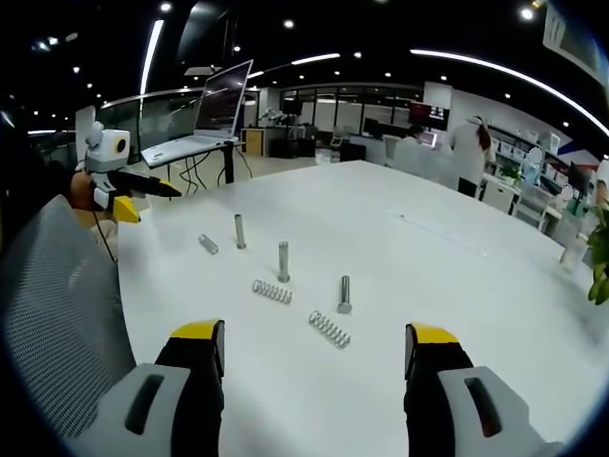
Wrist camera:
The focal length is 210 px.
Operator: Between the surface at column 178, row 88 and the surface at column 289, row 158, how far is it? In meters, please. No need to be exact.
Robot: Close to 4.1 meters.
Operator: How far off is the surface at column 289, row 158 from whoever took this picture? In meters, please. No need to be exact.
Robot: 5.2 meters or so.
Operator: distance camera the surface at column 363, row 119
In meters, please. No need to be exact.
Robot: That's 5.3 meters.
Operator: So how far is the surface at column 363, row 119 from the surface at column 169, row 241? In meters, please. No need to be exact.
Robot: The distance is about 6.2 meters.
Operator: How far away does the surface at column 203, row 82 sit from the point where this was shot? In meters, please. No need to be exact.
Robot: Close to 4.6 meters.
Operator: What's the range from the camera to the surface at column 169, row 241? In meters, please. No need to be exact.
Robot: Estimated at 0.3 meters.
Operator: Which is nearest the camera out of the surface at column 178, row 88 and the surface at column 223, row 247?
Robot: Looks like the surface at column 223, row 247.
